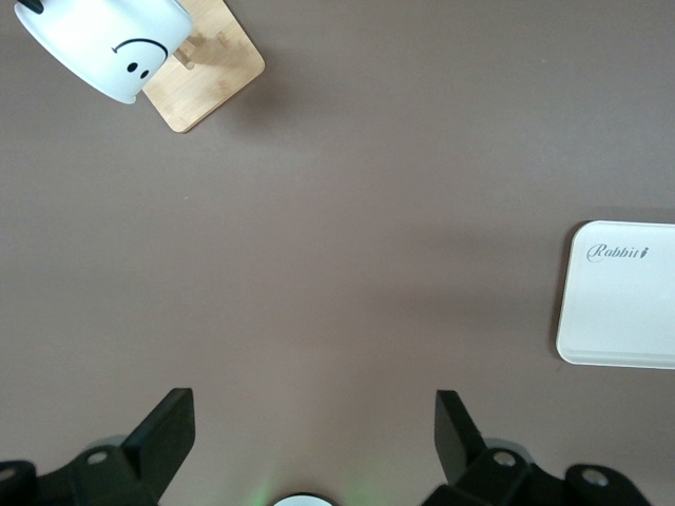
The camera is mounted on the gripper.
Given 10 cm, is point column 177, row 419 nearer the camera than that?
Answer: No.
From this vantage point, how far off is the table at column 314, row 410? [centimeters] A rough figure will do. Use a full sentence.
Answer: The table at column 314, row 410 has a depth from the camera of 66 cm.
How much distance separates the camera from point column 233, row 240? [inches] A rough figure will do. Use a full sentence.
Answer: The distance between the lens and point column 233, row 240 is 24 in.
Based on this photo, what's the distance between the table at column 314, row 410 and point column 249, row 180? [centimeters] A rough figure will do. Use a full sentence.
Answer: The actual distance between the table at column 314, row 410 and point column 249, row 180 is close to 37 cm.
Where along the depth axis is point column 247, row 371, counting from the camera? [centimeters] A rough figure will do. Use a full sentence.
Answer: Seen from the camera, point column 247, row 371 lies at a depth of 65 cm.
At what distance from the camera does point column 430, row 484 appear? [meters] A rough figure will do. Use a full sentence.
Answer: Relative to the camera, point column 430, row 484 sits at a depth of 0.68 m.
